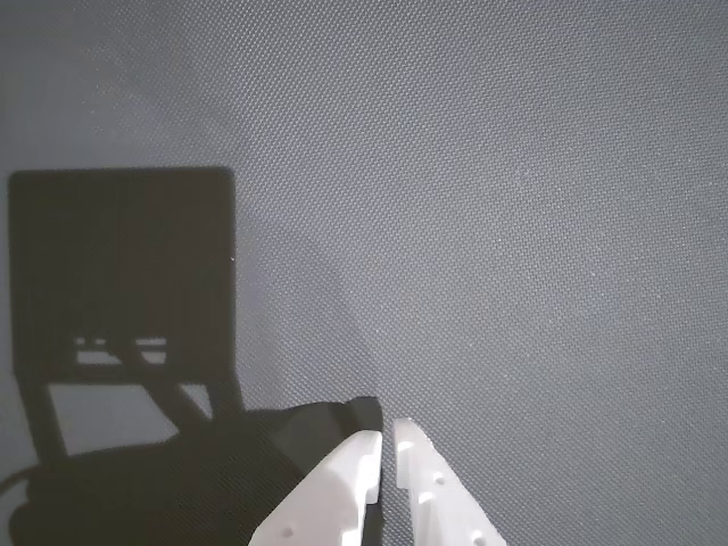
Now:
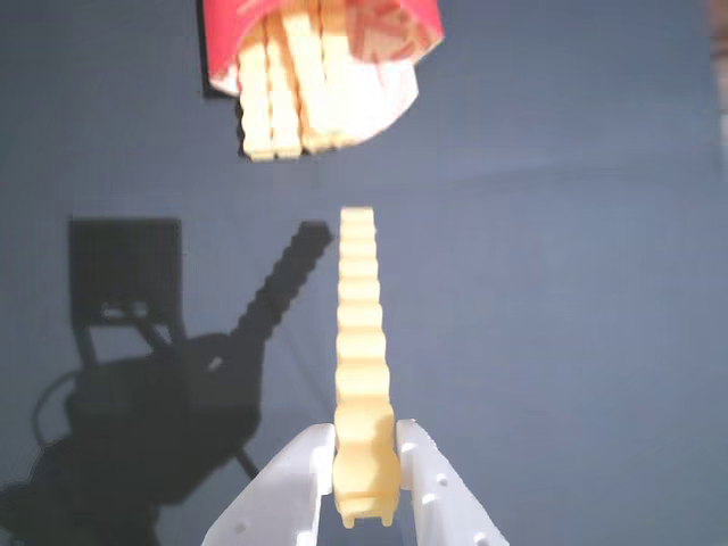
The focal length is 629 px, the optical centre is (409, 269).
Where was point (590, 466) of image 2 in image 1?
[699, 396]
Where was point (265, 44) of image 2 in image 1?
out of view
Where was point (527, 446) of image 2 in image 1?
[592, 357]
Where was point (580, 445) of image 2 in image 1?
[683, 355]
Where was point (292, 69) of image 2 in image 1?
out of view
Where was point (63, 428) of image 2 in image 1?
out of view
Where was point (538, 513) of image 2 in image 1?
[611, 484]
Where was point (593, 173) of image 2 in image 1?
out of view
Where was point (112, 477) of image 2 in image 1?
out of view
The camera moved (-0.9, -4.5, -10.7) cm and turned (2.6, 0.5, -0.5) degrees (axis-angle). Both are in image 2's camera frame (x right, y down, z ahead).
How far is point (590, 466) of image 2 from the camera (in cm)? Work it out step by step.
Match in image 1: (699, 396)
Lens distortion: too large to triangulate
Depth ≈ 23.3 cm
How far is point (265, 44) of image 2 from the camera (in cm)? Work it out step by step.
Match in image 1: out of view, so can't triangulate
Depth ≈ 22.5 cm
